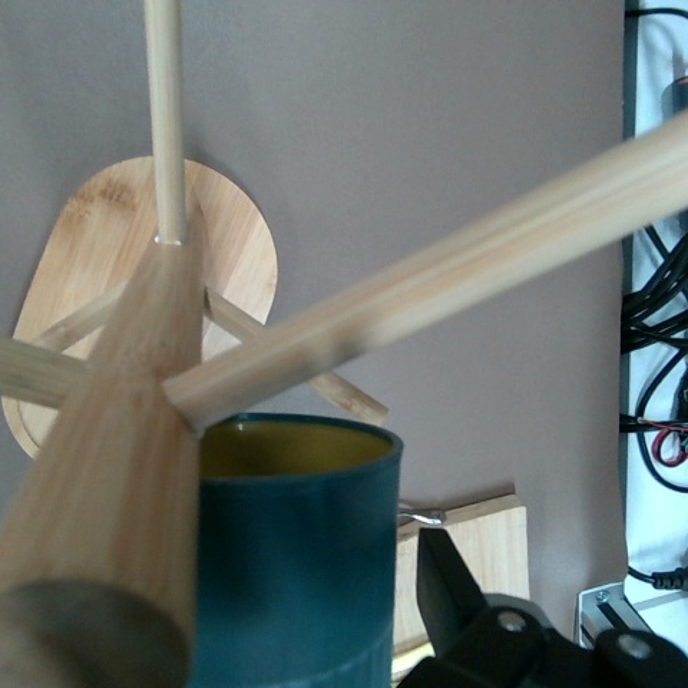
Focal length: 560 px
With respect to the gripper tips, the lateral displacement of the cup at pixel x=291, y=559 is 0.011 meters right.
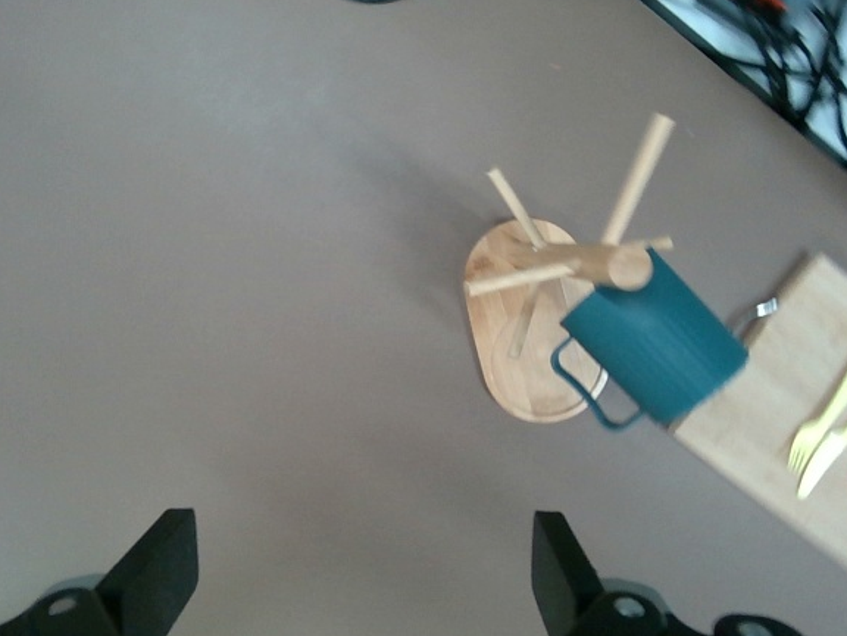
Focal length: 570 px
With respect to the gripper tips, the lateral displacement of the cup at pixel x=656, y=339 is 0.168 meters right.
